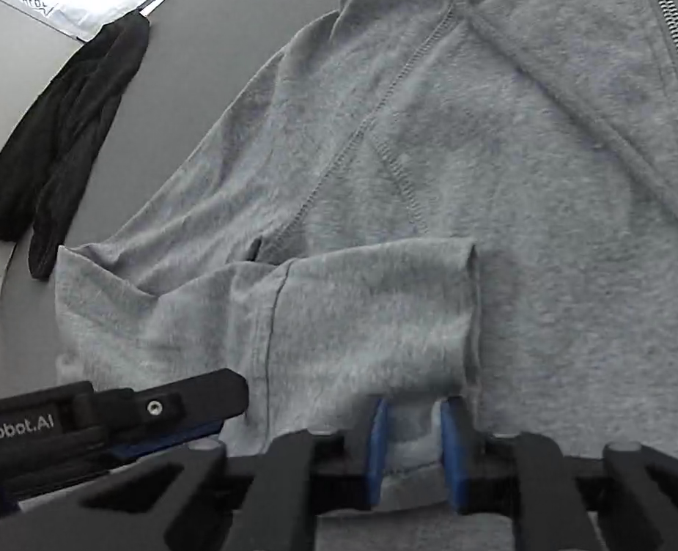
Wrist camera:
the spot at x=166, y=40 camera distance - 20.6 in
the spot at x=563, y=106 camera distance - 6.8 in
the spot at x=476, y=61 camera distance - 8.1 in
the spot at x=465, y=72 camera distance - 8.2 in
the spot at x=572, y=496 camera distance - 2.7 in
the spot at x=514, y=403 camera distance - 5.8 in
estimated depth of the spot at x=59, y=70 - 24.2 in
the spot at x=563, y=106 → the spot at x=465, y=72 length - 2.0 in
